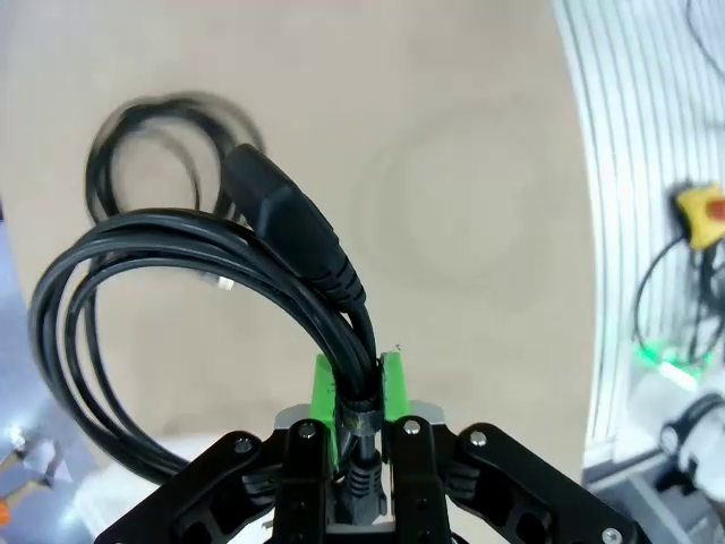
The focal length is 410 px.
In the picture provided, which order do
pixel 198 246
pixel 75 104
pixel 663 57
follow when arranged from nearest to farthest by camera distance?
pixel 198 246 < pixel 75 104 < pixel 663 57

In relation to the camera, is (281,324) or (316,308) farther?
(281,324)

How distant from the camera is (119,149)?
31.7 cm

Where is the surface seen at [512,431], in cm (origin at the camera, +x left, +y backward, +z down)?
(-16.1, -39.5, 16.1)

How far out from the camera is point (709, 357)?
0.467m

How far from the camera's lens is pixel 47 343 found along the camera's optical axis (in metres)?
0.128

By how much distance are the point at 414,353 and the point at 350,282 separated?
0.850ft

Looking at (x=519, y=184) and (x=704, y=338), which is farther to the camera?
(x=704, y=338)

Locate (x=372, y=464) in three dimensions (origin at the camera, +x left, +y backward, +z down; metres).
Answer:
(-0.004, -0.140, 0.068)

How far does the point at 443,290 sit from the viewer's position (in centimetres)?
35.5

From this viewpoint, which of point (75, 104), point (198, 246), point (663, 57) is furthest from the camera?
point (663, 57)

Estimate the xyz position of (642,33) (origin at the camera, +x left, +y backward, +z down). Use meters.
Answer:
(-0.406, -0.411, -0.354)

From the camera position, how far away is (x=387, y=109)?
1.032 ft

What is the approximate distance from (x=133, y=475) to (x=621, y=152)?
0.675m

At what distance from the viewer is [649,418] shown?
499mm

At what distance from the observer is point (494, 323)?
1.192 feet

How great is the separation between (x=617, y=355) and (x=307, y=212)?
60.8 centimetres

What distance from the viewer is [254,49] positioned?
299 mm

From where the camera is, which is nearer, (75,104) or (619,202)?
(75,104)

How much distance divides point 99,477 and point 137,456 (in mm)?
233

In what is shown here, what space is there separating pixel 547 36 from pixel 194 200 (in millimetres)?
346

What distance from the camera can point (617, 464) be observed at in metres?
0.604

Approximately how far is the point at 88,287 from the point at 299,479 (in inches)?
4.32
